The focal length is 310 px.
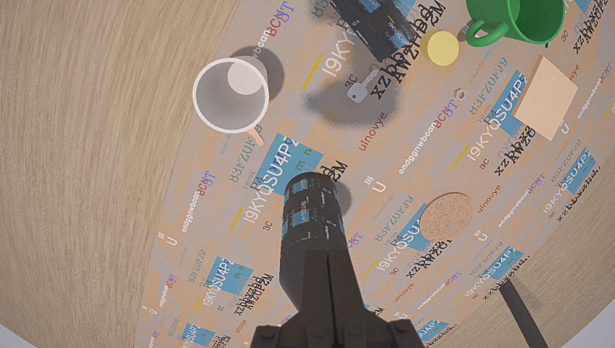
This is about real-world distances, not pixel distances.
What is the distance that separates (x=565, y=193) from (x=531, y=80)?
9.60 inches

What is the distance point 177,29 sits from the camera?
3.379 feet

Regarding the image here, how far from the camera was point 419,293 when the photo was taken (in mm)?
507

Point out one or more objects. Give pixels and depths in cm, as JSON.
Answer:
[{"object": "bottle", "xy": [307, 227], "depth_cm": 28.7}, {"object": "cylinder", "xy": [439, 47], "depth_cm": 28.6}, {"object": "coaster", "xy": [446, 217], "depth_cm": 41.7}, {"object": "key", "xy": [360, 88], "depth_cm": 32.7}, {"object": "mug", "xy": [525, 14], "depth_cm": 26.6}, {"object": "nut", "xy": [457, 92], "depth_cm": 32.5}]

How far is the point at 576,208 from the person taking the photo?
153.1cm

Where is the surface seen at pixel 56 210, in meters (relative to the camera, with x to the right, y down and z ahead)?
(-1.490, 0.218, 1.431)

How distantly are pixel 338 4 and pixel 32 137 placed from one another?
68.93 inches

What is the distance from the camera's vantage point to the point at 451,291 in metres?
0.51

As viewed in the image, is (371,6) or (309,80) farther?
(309,80)

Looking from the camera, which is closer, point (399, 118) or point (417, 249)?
point (399, 118)

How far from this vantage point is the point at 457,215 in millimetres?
417

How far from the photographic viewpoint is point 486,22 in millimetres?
262

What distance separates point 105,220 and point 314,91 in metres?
1.63

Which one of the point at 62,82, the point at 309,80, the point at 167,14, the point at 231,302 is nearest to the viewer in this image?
the point at 309,80

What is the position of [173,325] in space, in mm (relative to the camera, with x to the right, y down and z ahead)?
(-274, 311, 547)

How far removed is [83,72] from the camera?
3.523ft

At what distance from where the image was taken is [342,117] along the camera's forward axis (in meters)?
0.35

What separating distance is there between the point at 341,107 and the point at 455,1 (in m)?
0.18
